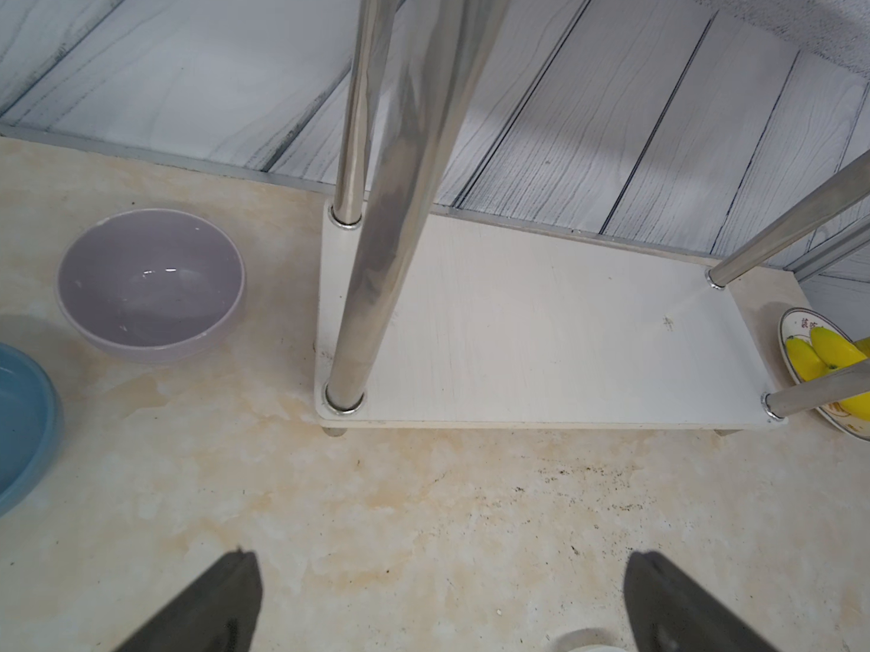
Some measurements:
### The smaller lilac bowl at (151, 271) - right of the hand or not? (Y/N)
N

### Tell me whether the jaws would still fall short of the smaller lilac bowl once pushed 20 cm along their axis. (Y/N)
Y

